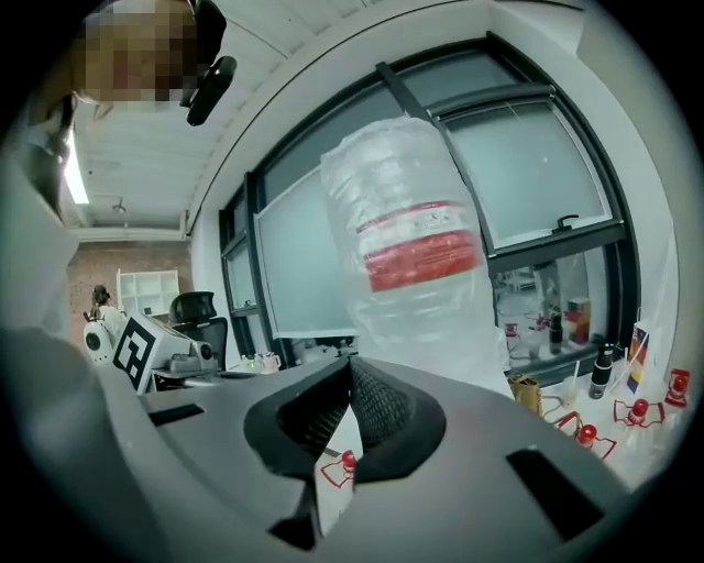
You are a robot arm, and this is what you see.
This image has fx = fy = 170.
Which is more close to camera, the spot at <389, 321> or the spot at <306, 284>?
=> the spot at <389, 321>
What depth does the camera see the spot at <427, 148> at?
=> 19.4 cm
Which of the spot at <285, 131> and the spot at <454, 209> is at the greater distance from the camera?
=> the spot at <285, 131>
